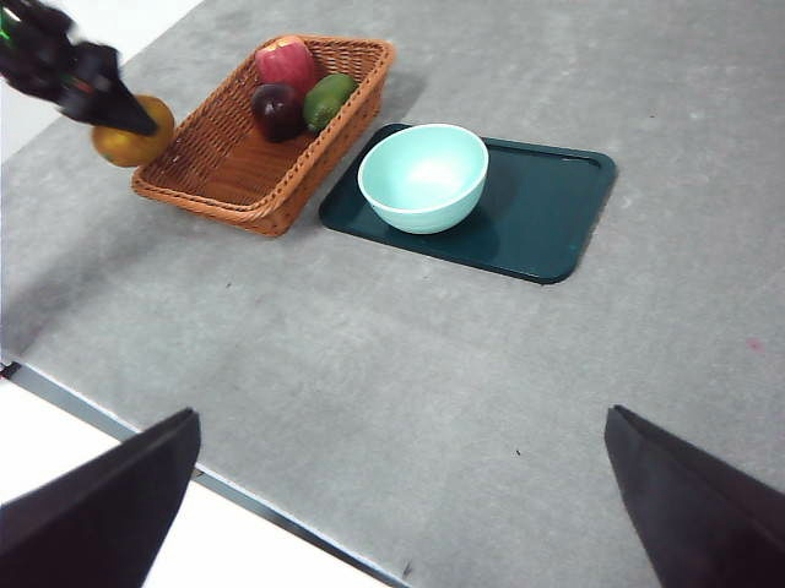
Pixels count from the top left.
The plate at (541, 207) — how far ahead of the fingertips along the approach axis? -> 412 mm.
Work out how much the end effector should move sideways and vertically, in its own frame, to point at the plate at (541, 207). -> Right 131 mm, down 42 mm.
